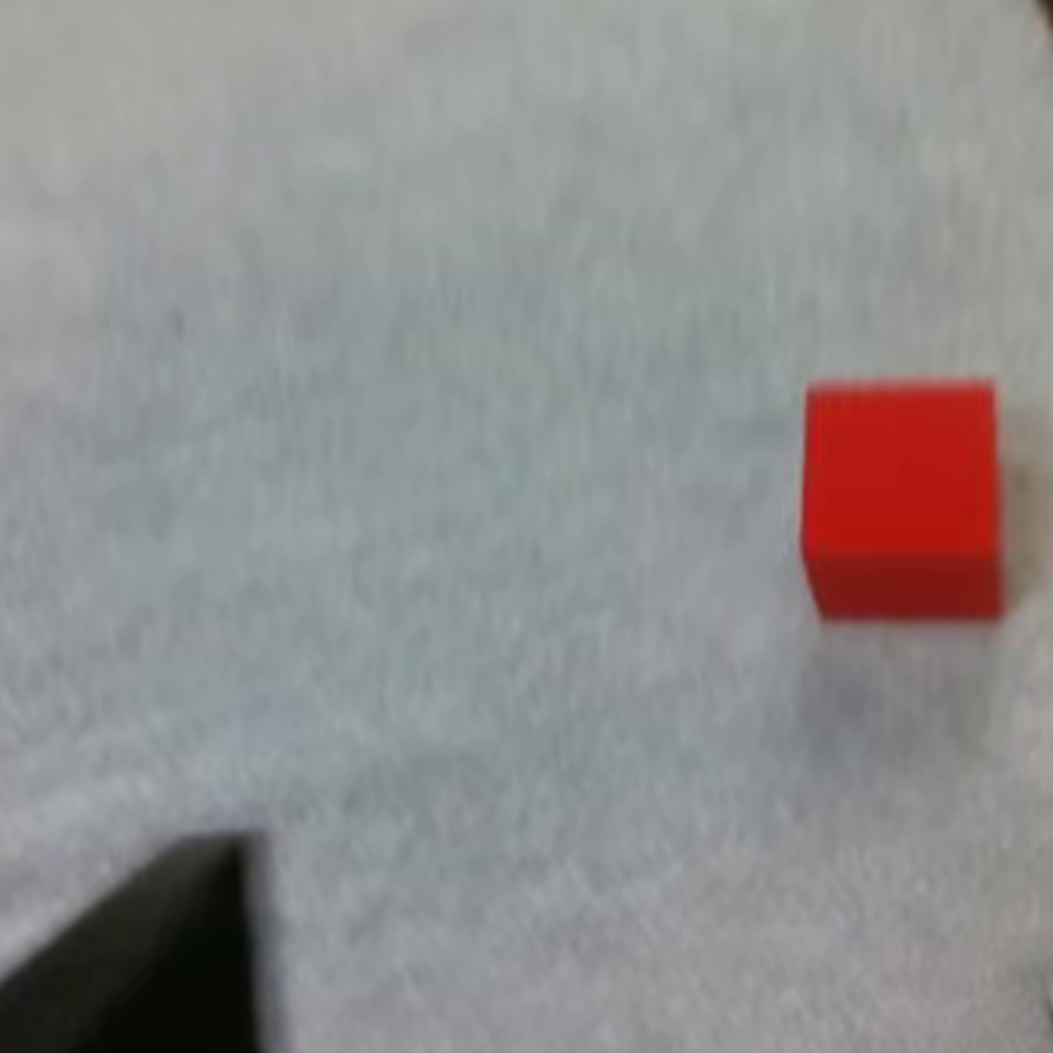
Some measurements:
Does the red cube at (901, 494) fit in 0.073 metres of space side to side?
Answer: yes
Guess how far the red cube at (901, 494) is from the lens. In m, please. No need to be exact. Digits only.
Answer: 0.30
